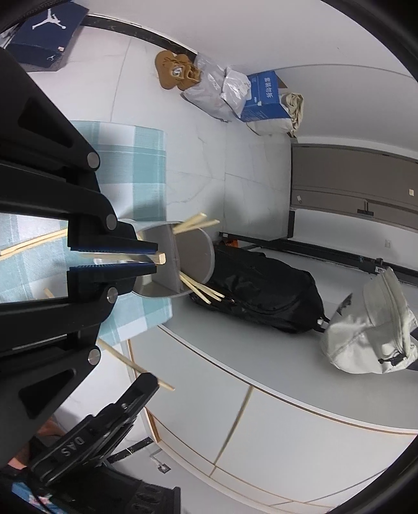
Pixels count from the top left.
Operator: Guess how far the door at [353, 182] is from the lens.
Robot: I'd estimate 1.610 m.
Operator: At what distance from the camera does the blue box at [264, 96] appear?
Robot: Close to 0.860 m.
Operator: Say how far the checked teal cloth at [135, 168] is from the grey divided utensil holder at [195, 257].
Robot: Estimated: 0.211 m.
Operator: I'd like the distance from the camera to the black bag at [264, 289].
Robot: 0.467 m or so.
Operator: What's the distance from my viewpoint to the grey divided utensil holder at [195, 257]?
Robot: Close to 0.294 m.
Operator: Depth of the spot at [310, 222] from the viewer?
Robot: The spot at [310, 222] sits about 2.102 m away.
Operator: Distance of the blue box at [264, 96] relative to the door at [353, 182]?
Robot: About 1.560 m.
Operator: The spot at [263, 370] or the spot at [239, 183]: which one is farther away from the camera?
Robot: The spot at [239, 183] is more distant.
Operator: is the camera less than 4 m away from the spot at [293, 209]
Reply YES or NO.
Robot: YES
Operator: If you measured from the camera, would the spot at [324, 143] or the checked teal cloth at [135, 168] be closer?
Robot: Going with the checked teal cloth at [135, 168].
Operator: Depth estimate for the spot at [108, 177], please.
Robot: Its depth is about 0.306 m.
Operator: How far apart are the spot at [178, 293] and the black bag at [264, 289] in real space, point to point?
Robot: Close to 0.263 m.
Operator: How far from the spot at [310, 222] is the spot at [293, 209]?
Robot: Around 0.273 m, point to point.
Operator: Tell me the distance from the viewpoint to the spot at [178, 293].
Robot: 0.290 m or so.
